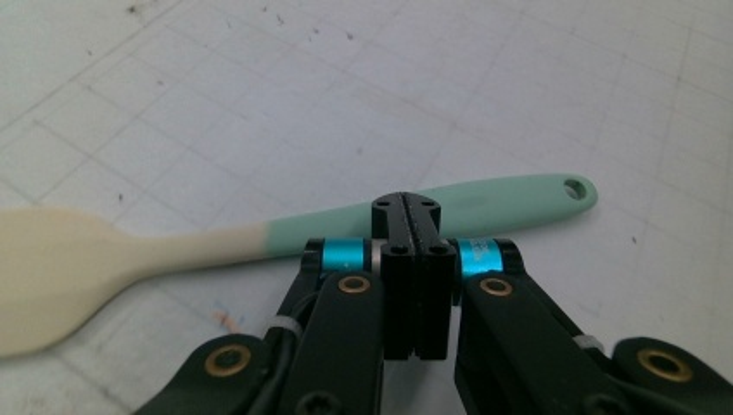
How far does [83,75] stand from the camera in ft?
0.442

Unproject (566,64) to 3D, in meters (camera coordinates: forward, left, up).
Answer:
(0.159, -0.085, 0.061)

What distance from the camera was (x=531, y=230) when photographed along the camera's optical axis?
12.2 centimetres

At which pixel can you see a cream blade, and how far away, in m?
(59,267), 0.103 m

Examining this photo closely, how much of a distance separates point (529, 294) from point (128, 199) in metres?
0.114

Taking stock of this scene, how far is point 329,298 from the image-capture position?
66 millimetres

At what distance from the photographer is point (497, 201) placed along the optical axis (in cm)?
11.1

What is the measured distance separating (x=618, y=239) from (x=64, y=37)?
213 millimetres

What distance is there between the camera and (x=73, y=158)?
0.119m

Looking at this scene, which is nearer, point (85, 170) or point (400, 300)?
point (400, 300)

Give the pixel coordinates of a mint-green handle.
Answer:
(519, 196)

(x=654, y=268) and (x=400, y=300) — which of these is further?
(x=654, y=268)

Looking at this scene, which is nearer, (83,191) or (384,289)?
(384,289)

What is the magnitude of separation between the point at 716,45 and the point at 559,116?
10.0 centimetres

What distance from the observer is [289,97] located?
0.452 ft

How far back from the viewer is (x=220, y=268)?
0.107 m

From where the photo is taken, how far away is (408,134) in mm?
135

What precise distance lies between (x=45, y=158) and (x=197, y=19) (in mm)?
77

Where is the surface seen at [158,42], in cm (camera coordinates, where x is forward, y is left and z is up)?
(14.5, 8.1, 6.4)
